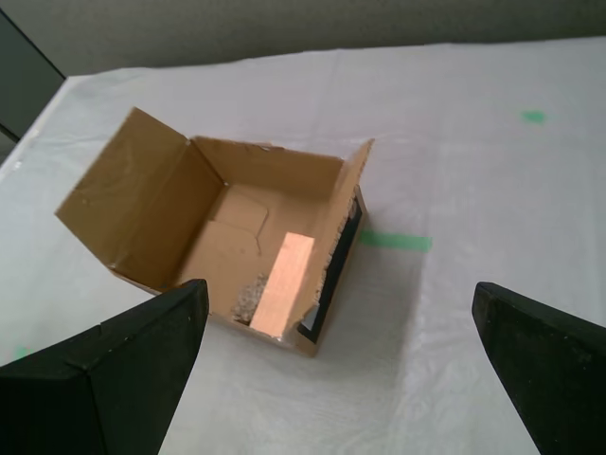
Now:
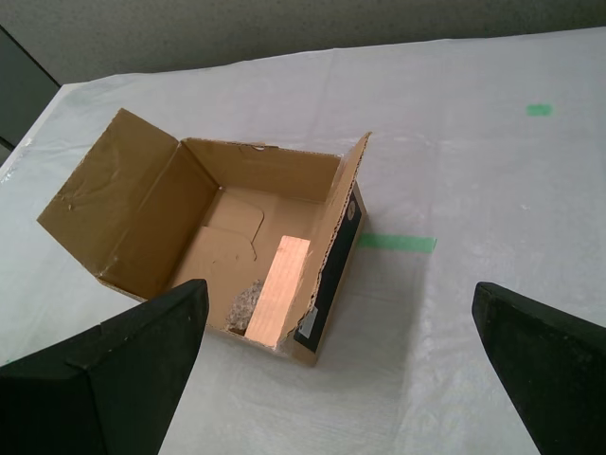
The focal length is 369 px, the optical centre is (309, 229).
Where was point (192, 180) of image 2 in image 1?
[199, 177]
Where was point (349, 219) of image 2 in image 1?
[351, 218]
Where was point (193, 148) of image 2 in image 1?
[201, 146]
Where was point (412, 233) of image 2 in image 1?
[409, 232]
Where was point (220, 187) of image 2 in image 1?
[225, 183]
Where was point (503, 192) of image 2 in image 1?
[497, 195]
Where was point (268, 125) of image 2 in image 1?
[272, 124]
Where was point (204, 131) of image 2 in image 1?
[210, 128]
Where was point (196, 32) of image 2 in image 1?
[202, 29]
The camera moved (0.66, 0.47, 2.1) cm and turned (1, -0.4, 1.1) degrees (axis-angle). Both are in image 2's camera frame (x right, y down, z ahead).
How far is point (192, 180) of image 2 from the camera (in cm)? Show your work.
In image 1: (199, 177)
Lens distortion: small
Without the rotation = (199, 177) rotated by (-1, 0.4, -1.1) degrees = (201, 186)
Parallax in x = 201 - 192 = 9 px, too small to triangulate
Depth ≈ 50.1 cm
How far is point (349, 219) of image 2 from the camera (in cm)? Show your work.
In image 1: (351, 218)
Lens distortion: small
Without the rotation = (351, 218) rotated by (-1, 0.4, -1.1) degrees = (353, 224)
Parallax in y = 224 - 219 = 5 px, too small to triangulate
Depth ≈ 40.4 cm
